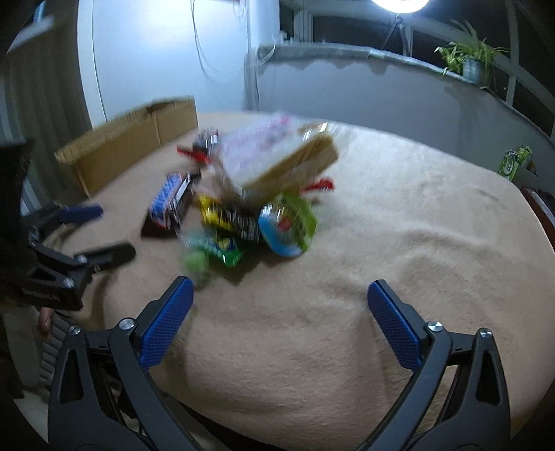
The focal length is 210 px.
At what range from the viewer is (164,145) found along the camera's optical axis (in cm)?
29.7

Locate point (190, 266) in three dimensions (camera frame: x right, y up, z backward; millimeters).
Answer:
(-59, -30, -135)

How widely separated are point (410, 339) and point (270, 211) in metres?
0.11

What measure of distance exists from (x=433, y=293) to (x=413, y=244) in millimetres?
47

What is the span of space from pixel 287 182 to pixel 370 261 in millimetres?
83

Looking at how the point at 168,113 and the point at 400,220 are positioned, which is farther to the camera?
the point at 168,113

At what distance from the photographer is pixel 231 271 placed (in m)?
0.14

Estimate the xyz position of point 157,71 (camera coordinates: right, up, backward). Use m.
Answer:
(-0.300, 0.377, -0.377)

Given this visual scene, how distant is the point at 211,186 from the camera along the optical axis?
201mm

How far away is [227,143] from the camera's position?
0.20 m

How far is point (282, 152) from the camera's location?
153 millimetres

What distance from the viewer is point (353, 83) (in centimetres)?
61.3

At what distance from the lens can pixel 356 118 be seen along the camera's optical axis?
69.6 centimetres

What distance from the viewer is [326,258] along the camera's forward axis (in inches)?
5.67

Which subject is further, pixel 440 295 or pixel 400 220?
pixel 400 220

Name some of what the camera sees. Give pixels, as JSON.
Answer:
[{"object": "green carton", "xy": [515, 161]}]

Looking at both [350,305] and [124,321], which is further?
[350,305]

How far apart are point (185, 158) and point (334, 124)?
0.27 meters
